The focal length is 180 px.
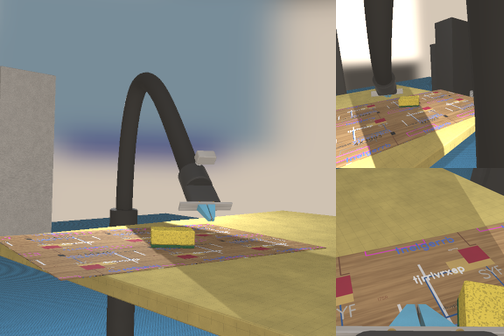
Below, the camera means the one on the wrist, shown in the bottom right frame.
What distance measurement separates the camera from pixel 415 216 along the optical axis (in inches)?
13.58

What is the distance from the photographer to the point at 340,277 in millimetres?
221

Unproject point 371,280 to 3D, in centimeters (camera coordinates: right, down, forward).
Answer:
(-6.1, 3.5, 22.3)

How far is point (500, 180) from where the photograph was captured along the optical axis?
1434mm

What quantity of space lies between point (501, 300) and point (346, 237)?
0.753 ft

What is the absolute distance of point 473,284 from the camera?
187mm

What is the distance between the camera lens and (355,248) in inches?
10.46

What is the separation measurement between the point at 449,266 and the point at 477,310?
92mm

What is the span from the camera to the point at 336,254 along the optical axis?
252 mm

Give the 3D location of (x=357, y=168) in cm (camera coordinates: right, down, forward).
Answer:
(-18.5, -24.7, 52.3)

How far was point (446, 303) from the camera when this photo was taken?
209 mm

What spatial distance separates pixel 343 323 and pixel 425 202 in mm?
290

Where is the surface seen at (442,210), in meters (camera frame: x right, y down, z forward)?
(0.043, -0.082, 0.367)

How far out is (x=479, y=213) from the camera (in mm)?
366

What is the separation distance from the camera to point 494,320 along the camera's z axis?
6.30 inches
